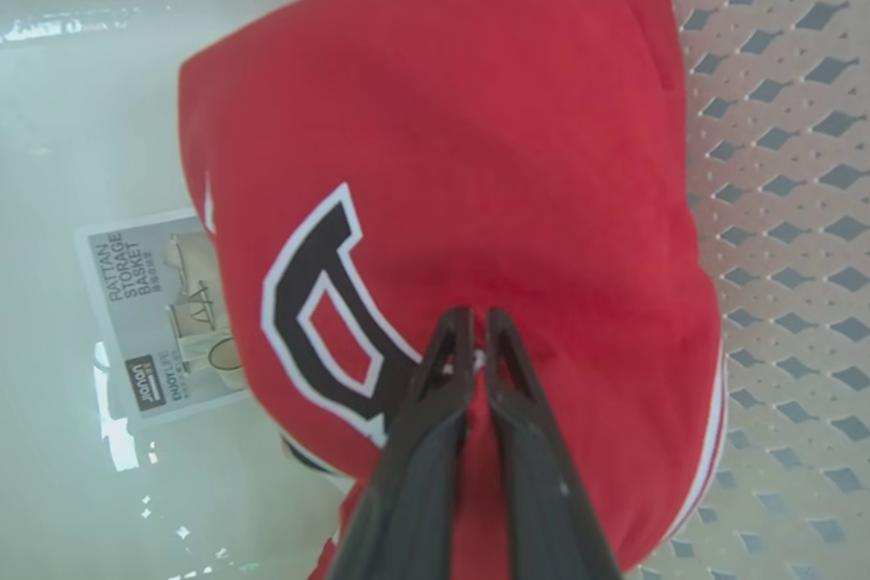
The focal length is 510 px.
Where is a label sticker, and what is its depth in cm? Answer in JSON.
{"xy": [152, 314], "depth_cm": 15.7}
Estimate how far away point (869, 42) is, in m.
0.10
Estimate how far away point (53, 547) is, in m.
0.15
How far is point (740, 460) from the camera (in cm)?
14.1
